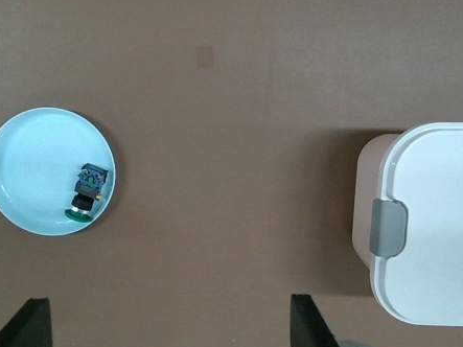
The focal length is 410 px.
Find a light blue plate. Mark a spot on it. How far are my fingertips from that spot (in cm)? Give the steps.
Where the fingertips would meet: at (173, 302), depth ≈ 16.4 cm
Light blue plate: at (39, 151), depth ≈ 58.2 cm
Ahead = object depth − fingertip depth = 58.2 − 16.4 = 41.8 cm
Right of the fingertips ≈ -22.0 cm
Down from the fingertips ≈ -6.0 cm
Distance = √(ahead² + right² + down²) = √(41.8² + (-22.0)² + (-6.0)²) = 47.6 cm
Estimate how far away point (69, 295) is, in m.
0.611
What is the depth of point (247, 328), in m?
0.621
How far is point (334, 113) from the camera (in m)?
0.587
